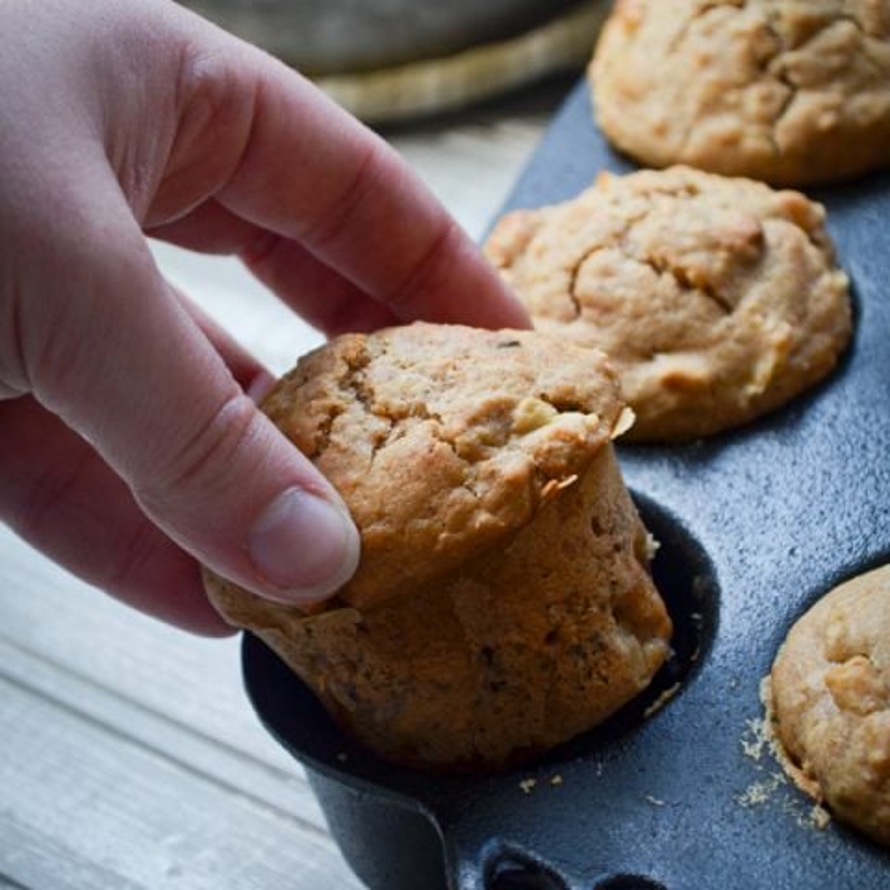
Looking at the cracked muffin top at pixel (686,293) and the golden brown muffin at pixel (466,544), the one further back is the cracked muffin top.
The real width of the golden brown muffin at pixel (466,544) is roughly 69 mm.
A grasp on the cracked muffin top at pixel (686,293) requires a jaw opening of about 67 mm.
